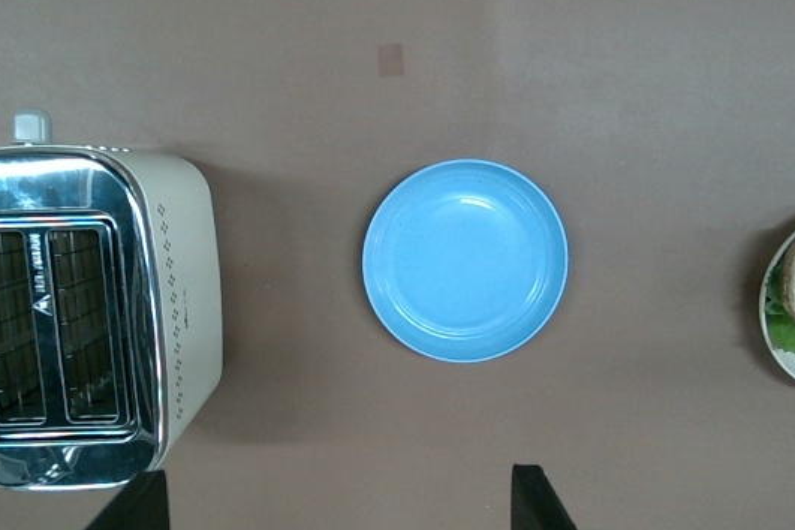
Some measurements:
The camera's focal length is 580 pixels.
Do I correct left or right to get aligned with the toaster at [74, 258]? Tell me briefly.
Pretty sure it's left.
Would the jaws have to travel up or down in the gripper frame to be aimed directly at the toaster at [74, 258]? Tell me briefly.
Shift up.
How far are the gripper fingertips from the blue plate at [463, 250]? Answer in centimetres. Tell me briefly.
The fingertips are 42.7 cm from the blue plate at [463, 250].
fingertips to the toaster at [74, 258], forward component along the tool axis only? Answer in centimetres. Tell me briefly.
25.1 cm along the approach axis.
